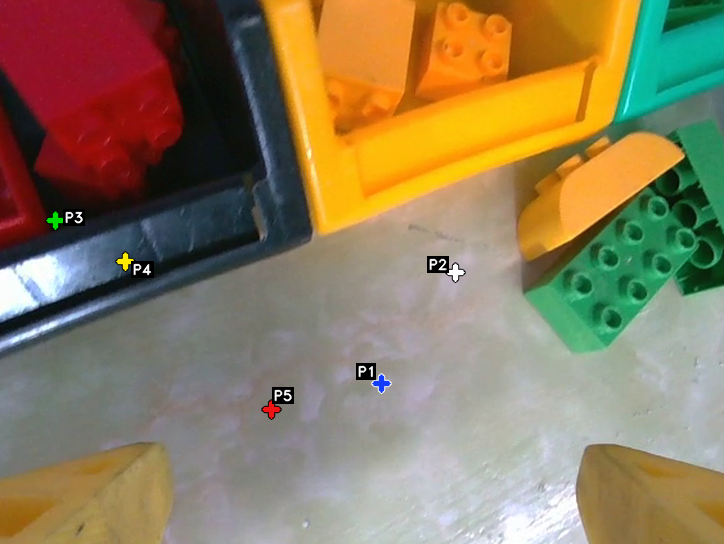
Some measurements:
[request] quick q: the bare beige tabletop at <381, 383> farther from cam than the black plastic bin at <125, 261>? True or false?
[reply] True
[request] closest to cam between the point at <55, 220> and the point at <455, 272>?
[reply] The point at <55, 220>
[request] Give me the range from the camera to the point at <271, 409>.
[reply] Approximately 170 mm
